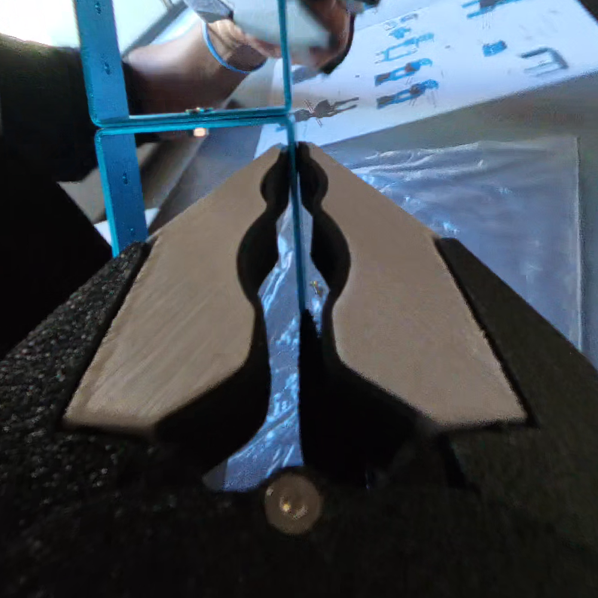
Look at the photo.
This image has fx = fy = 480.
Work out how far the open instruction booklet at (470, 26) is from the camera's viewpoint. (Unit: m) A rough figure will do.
0.40 m

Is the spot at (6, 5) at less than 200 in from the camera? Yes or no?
yes

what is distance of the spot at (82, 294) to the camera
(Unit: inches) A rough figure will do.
3 in

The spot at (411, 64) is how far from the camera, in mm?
402 mm

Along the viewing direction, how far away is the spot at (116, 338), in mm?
78 mm

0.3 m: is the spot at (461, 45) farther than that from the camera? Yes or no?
yes

